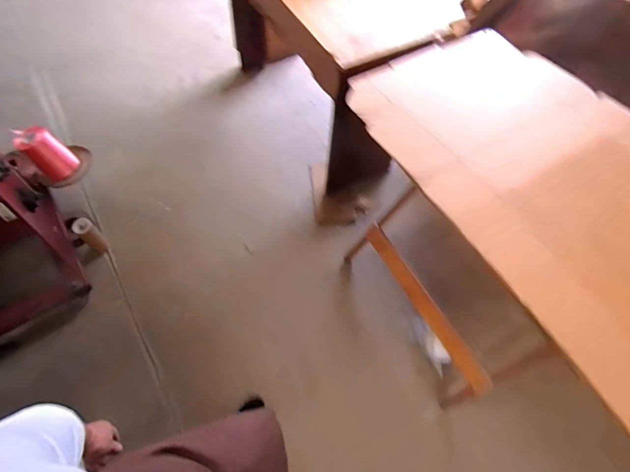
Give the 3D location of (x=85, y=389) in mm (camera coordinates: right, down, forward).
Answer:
(-804, 539, 1335)

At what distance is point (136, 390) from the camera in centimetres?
138.9

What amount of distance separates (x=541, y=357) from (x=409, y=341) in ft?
1.49

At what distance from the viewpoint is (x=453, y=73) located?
122.7 cm

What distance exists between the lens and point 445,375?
1423 mm

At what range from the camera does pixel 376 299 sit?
5.133ft

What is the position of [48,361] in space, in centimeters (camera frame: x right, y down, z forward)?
(-95.2, 45.1, 136.2)

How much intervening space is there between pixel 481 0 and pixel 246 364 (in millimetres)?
1939

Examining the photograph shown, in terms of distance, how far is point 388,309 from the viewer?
60.57 inches

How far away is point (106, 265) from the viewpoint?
153.4 centimetres

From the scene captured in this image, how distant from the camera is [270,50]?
2179 mm

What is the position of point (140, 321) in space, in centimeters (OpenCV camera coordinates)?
(-66.6, 32.6, 145.5)

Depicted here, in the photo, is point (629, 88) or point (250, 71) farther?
point (250, 71)

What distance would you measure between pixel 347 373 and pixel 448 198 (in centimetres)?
89.7

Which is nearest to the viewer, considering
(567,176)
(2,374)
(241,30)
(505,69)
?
(567,176)

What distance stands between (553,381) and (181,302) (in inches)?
55.19

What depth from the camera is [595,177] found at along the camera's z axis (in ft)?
3.09

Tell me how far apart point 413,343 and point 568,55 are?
1.26 metres

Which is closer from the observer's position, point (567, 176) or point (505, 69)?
point (567, 176)

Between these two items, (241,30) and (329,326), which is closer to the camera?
(329,326)

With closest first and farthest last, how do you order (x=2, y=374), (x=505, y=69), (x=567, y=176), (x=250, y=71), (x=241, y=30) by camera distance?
(x=567, y=176)
(x=505, y=69)
(x=2, y=374)
(x=241, y=30)
(x=250, y=71)

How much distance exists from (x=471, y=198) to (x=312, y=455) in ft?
3.57

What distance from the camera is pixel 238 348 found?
1.54 m
